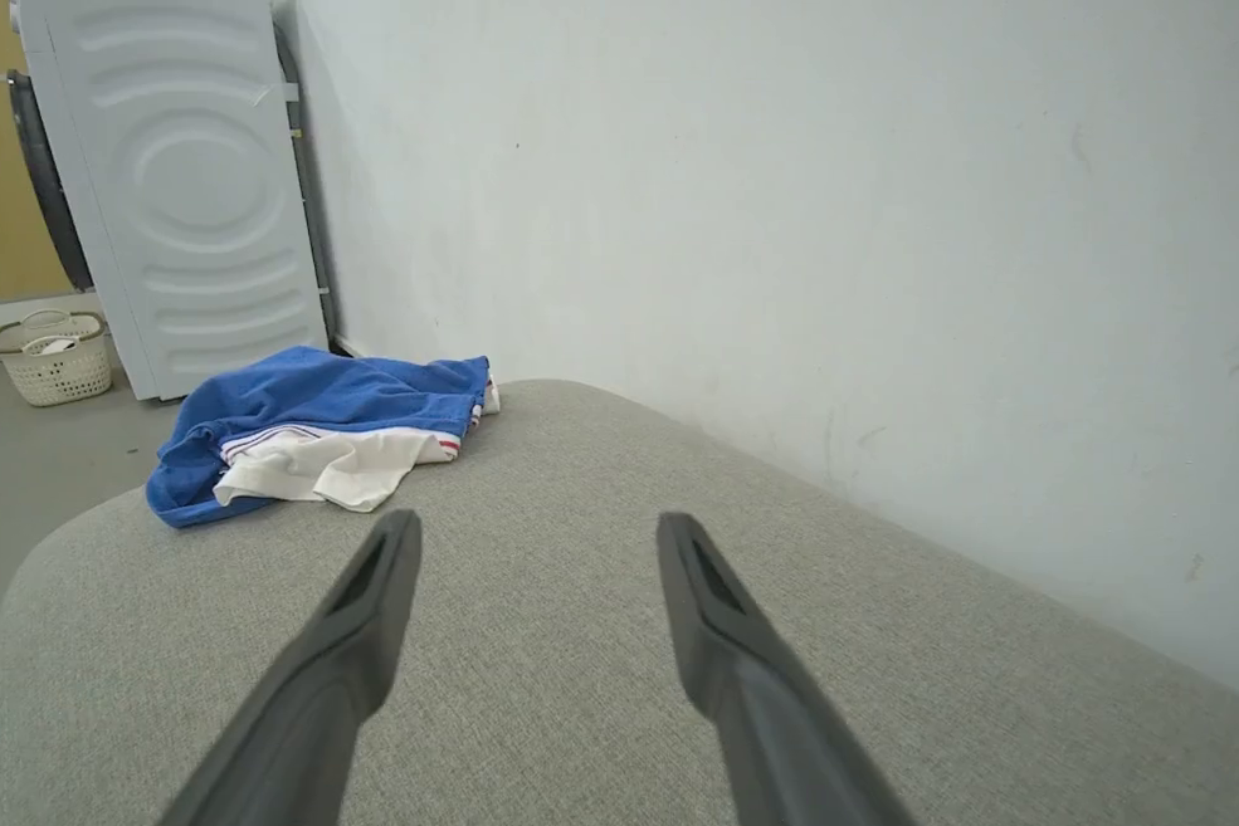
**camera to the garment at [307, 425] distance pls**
around 0.456 m

